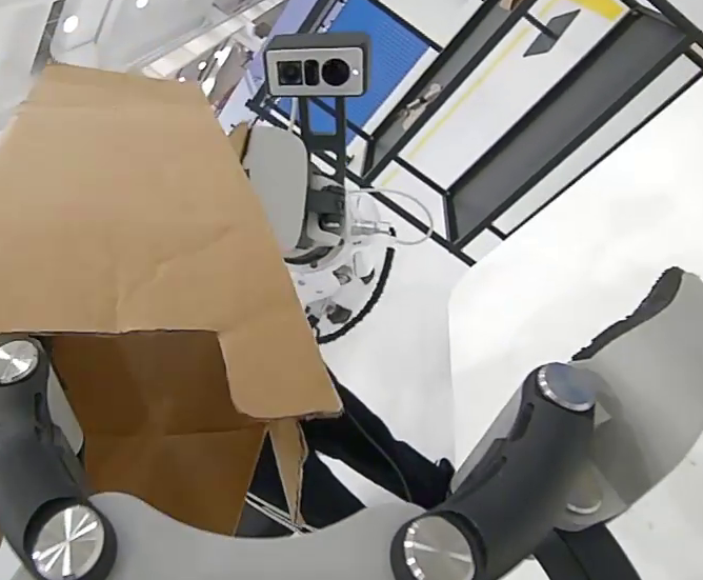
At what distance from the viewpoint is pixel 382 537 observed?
0.069 m

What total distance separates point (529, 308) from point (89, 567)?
21.69 inches

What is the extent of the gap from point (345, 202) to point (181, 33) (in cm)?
636.6

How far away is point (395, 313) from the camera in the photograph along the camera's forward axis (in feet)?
7.964

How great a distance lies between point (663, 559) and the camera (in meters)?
0.341

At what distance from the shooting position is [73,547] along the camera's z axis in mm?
60

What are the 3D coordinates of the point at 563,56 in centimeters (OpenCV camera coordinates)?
(101.3, -109.7, 246.2)

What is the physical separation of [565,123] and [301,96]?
1260mm

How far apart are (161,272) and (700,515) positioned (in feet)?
1.191

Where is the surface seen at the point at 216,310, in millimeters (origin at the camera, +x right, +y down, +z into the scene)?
(-29, 5, 101)

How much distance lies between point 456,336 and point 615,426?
0.569 metres

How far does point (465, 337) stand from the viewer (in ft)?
2.085

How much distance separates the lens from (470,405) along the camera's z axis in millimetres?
560

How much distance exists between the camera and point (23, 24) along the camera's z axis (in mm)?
3928

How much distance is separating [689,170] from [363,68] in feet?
1.147

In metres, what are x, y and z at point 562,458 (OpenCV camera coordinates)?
(0.029, 0.024, 0.081)

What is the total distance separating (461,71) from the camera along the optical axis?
121.9 cm

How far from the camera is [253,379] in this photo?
0.094 meters

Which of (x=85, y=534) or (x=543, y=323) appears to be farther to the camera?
(x=543, y=323)

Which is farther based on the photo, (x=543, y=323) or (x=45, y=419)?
(x=543, y=323)
